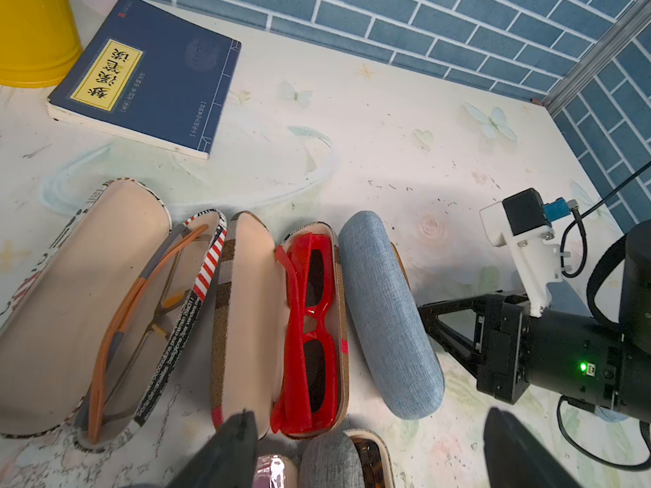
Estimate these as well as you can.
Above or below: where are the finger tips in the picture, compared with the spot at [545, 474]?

The finger tips appear above the spot at [545, 474] in the picture.

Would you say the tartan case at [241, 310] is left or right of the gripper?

The tartan case at [241, 310]? left.

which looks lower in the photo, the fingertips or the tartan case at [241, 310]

In the photo, the fingertips appear lower than the tartan case at [241, 310].

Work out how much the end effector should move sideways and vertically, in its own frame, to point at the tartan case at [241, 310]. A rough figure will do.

Move 0.09 meters to the left and 0.07 meters down.

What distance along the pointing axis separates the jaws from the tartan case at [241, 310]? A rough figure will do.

0.13 meters.

